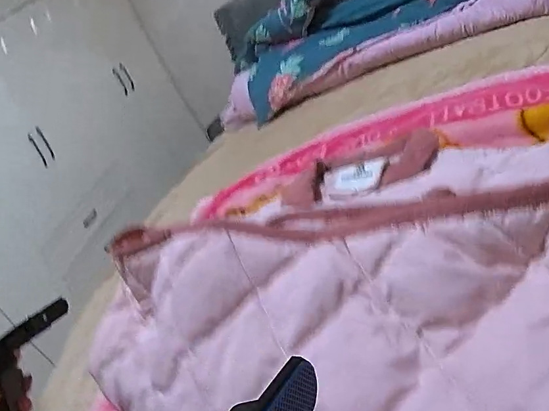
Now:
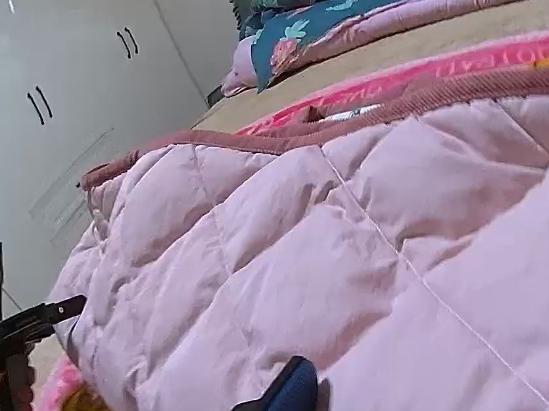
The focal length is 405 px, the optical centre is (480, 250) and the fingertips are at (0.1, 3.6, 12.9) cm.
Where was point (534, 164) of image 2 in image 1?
[517, 262]
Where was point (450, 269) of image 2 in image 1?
[459, 355]
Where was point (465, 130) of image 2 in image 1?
[462, 241]
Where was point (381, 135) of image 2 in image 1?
[396, 241]
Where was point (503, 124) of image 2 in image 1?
[491, 237]
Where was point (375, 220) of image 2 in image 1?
[399, 314]
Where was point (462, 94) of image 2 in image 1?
[457, 208]
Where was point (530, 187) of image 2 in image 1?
[514, 284]
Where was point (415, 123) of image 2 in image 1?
[422, 235]
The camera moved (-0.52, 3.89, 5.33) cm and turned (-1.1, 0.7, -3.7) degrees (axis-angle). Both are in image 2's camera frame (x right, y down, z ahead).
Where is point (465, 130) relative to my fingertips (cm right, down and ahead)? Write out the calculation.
In image 1: (462, 241)
Lens distortion: small
Corrected for the turn = (462, 241) rotated by (1.1, -0.7, 3.7) degrees = (458, 232)
Disparity in y = 232 − 130 = 102 px
Pixels from centre = 232 − 250 = -18 px
Depth = (focal length × move down − pixels from centre × move ahead) ÷ disparity = (405 × 3.89 − (-18) × 5.33) ÷ 102 = (1575.45 − (-95.94)) ÷ 102 = 1671.39 ÷ 102 = 16.4 cm
Right of the camera = (x − centre x) × depth ÷ focal length = (465 − 480) × 16.4 ÷ 405 = -0.6 cm
Down from the camera = (y − centre y) × depth ÷ focal length = (130 − 250) × 16.4 ÷ 405 = -4.9 cm
From the fingertips = (right, down, depth) − fingertips = (-0.6, -4.9, 16.4) − (0.1, 3.6, 12.9) = (-0.7, -8.5, 3.5) cm
Would closing now pinch that exact spot? no
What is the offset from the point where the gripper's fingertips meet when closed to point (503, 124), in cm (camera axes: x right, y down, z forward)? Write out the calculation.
In image 1: (491, 237)
Lens distortion: small
Corrected for the turn = (491, 237) rotated by (1.1, -0.7, 3.7) degrees = (487, 230)
Disparity in y = 230 − 124 = 106 px
Pixels from centre = 230 − 250 = -20 px
Depth = (focal length × move down − pixels from centre × move ahead) ÷ disparity = (405 × 3.89 − (-20) × 5.33) ÷ 106 = (1575.45 − (-106.6)) ÷ 106 = 1682.05 ÷ 106 = 15.9 cm
Right of the camera ≈ 0.9 cm
Down from the camera ≈ -5.2 cm
From the fingertips = (right, down, depth) − fingertips = (0.9, -5.2, 15.9) − (0.1, 3.6, 12.9) = (0.8, -8.8, 3.0) cm
Would closing now pinch that exact spot? no
